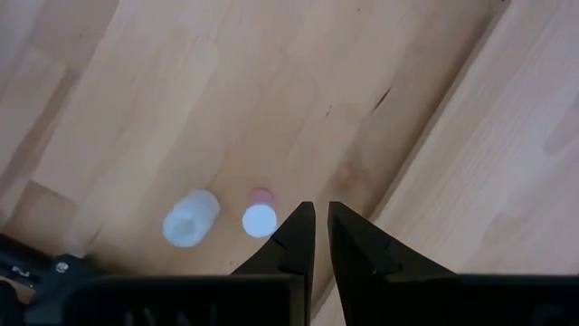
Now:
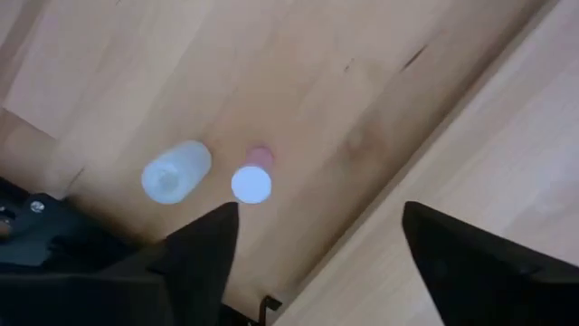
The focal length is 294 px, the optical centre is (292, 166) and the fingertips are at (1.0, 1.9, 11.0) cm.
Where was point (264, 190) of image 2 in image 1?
[272, 225]
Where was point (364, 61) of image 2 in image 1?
[340, 106]
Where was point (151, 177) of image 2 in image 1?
[170, 227]
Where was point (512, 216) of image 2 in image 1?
[481, 233]
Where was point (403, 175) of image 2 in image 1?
[387, 199]
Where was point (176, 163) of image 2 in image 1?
[192, 210]
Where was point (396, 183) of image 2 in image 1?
[382, 207]
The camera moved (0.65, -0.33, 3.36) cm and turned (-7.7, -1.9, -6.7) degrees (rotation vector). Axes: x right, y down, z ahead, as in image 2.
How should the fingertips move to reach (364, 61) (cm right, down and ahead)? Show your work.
Match in image 1: (340, 106)
Lens distortion: small
With the camera's turn undone = (340, 106) rotated by (7.7, 1.9, 6.7) degrees = (361, 70)
Parallax in y = 70 − 61 = 9 px, too small to triangulate
Depth by eye ≈ 22.9 cm
Right of the camera = (x − centre x) × depth / focal length = (364 − 292) × 22.9 / 294 = 5.6 cm
Down from the camera = (y − centre y) × depth / focal length = (61 − 166) × 22.9 / 294 = -8.2 cm
Offset = (right, down, depth) − fingertips = (5.6, -8.2, 22.9) − (1.0, 1.9, 11.0) = (4.6, -10.1, 11.9) cm
Between the fingers? no
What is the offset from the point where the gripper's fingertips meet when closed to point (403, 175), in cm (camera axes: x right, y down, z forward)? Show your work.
Match in image 1: (387, 199)
Lens distortion: small
With the camera's turn undone = (387, 199) rotated by (7.7, 1.9, 6.7) degrees = (395, 171)
Parallax in x = 395 − 403 = -8 px, too small to triangulate
Depth by eye ≈ 21.7 cm
Right of the camera = (x − centre x) × depth / focal length = (403 − 292) × 21.7 / 294 = 8.2 cm
Down from the camera = (y − centre y) × depth / focal length = (175 − 166) × 21.7 / 294 = 0.7 cm
Offset = (right, down, depth) − fingertips = (8.2, 0.7, 21.7) − (1.0, 1.9, 11.0) = (7.2, -1.2, 10.7) cm
Between the fingers? no
